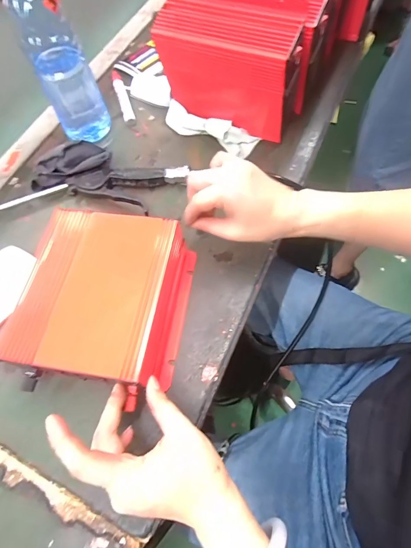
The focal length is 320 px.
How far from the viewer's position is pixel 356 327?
0.496m

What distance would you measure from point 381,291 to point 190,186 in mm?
922

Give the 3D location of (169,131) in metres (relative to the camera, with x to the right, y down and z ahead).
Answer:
(-0.055, -0.217, 0.489)

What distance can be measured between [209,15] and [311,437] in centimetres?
53.9

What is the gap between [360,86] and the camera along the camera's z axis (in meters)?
1.465

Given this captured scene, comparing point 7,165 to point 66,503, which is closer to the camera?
point 66,503

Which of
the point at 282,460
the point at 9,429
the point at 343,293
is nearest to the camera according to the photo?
the point at 9,429

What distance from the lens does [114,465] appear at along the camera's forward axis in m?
0.234

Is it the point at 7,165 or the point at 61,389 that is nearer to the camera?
the point at 61,389

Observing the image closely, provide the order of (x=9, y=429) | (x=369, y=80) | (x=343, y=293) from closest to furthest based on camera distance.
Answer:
1. (x=9, y=429)
2. (x=343, y=293)
3. (x=369, y=80)

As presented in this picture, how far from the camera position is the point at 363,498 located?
0.306 meters

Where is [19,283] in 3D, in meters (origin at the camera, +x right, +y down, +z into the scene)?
(-0.229, 0.012, 0.396)

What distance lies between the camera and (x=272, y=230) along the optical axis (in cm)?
32.8

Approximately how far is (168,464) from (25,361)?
152 millimetres

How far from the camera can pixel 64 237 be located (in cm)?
34.9

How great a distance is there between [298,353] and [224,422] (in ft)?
1.690

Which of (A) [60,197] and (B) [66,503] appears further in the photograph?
(A) [60,197]

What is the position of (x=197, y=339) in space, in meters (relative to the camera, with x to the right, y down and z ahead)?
(-0.008, 0.072, 0.353)

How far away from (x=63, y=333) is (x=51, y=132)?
35.3cm

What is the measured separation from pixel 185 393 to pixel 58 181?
32.9 centimetres

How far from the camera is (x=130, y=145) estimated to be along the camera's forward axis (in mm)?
492

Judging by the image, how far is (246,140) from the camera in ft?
1.519

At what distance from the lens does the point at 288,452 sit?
0.445m
